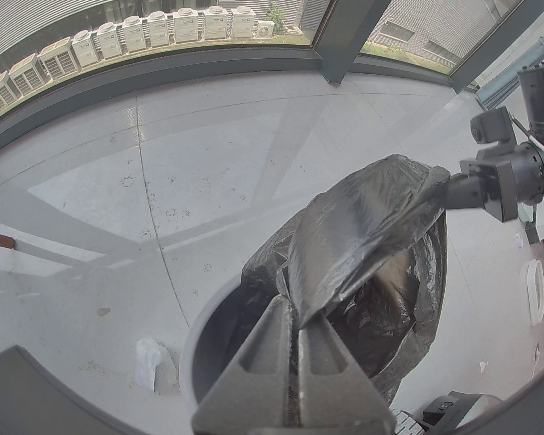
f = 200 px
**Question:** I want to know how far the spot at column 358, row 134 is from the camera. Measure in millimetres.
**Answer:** 580

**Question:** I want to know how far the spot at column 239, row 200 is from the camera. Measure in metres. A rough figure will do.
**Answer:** 0.44

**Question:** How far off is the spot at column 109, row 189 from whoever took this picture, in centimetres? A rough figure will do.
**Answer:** 37

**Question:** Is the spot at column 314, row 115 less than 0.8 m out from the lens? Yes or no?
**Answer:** yes

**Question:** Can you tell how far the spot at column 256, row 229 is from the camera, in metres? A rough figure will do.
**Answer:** 0.43

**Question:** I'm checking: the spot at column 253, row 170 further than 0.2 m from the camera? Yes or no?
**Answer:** yes

